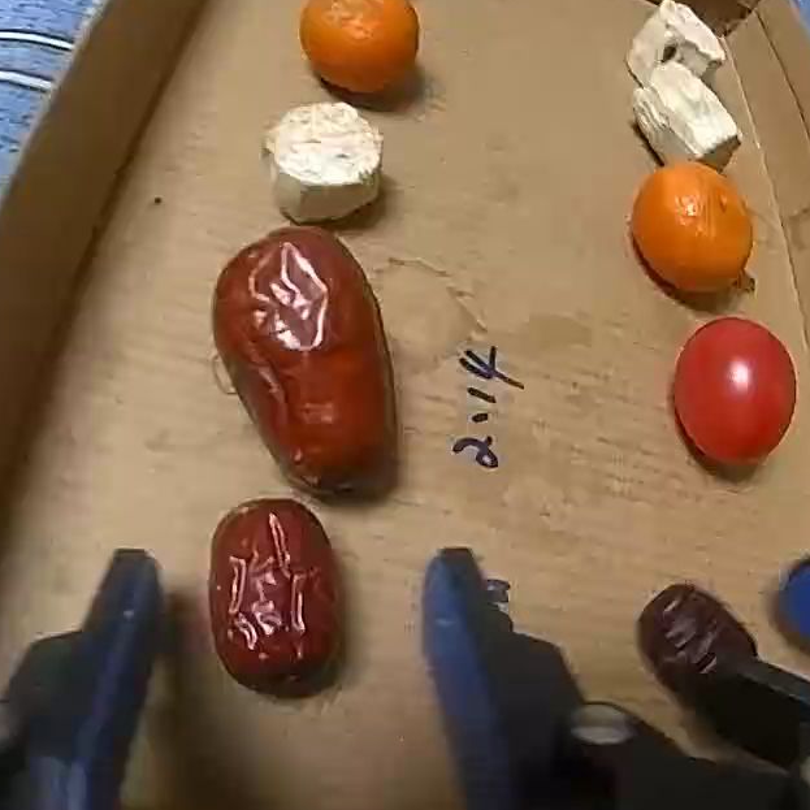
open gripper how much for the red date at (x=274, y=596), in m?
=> About 0.021 meters across.
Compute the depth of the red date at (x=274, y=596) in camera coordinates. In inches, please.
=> I'd say 4.7 inches.
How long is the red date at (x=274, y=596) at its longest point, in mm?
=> Roughly 31 millimeters at its longest.
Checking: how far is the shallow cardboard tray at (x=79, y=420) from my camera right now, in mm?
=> It's roughly 144 millimeters from the lens.
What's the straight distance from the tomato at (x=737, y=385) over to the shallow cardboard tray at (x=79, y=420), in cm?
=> About 13.1 centimeters.
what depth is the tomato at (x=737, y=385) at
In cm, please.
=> 14.6 centimeters.
